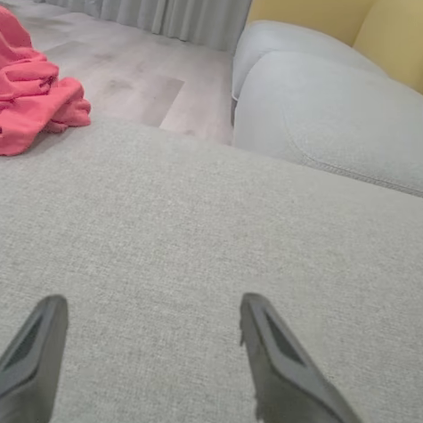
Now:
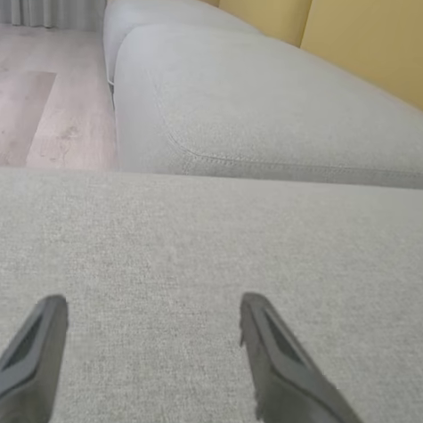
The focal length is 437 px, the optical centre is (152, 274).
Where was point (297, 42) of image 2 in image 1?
out of view
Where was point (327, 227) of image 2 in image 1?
[415, 216]
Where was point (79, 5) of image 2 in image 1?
[216, 25]
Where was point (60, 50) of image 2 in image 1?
[190, 62]
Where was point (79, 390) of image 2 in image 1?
[231, 245]
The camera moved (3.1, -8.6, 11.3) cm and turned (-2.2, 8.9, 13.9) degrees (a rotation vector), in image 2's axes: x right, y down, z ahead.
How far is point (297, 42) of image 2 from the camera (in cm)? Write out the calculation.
In image 1: out of view, so can't triangulate
Depth by eye ~ 152.0 cm
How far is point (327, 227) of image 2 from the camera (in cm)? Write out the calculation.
In image 1: (415, 216)
Lens distortion: small
Corrected for the turn = (415, 216) rotated by (2.2, -8.9, -13.9) degrees = (311, 154)
Parallax in y = 154 - 227 = -73 px
Pixels from centre = 154 - 274 = -120 px
Depth = (focal length * move down - pixels from centre * move ahead) / parallax = (437 * (-8.6) - (-120) * 11.3) / (-73) = (-3758.2 - (-1356)) / (-73) = -2402.2 / (-73) = 32.9 cm
